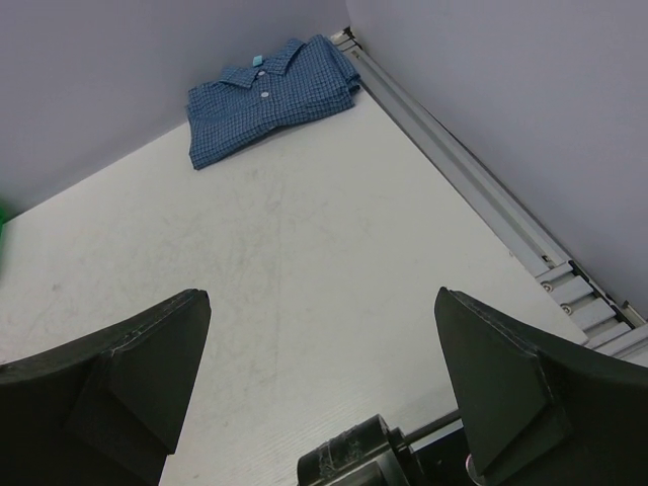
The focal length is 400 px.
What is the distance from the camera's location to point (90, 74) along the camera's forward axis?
723mm

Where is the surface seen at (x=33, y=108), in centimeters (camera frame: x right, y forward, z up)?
(-53.6, 73.2, 24.7)

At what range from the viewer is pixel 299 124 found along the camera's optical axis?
673 mm

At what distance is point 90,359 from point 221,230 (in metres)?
0.527

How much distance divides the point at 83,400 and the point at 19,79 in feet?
2.781

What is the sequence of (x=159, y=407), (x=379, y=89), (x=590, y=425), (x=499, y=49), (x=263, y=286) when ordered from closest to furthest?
(x=590, y=425) < (x=159, y=407) < (x=499, y=49) < (x=263, y=286) < (x=379, y=89)

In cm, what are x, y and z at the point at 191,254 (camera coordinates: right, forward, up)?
(-19.0, 58.3, -1.9)

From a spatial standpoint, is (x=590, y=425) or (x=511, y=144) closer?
(x=590, y=425)

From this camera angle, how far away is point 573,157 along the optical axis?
14.57 inches

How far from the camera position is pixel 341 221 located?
536mm

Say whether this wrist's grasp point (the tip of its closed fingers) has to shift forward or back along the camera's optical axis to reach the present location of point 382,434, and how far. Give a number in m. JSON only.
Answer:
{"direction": "forward", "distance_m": 0.106}

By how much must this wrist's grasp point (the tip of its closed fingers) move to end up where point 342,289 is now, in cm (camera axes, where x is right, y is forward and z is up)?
(2.8, 33.1, -3.8)

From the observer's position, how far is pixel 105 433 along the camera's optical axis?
78 millimetres

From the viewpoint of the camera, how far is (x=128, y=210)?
2.249 ft

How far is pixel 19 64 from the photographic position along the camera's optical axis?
0.674 meters

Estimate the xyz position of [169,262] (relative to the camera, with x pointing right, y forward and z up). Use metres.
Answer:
(-0.226, 0.589, -0.031)

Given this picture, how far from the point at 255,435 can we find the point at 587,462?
1.332ft

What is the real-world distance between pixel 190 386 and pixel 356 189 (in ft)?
1.488

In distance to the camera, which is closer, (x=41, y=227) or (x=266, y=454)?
(x=266, y=454)

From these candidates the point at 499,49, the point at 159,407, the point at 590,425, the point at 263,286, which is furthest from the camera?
the point at 263,286

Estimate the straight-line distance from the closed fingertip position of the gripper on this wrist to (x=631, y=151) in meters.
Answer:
0.302

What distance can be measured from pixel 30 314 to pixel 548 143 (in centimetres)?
75.0

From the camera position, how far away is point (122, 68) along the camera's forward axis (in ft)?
2.404

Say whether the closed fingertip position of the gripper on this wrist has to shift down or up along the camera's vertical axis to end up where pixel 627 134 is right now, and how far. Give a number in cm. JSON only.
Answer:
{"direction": "up", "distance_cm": 10.1}

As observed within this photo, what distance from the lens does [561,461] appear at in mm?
71

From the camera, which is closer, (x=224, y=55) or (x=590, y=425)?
(x=590, y=425)
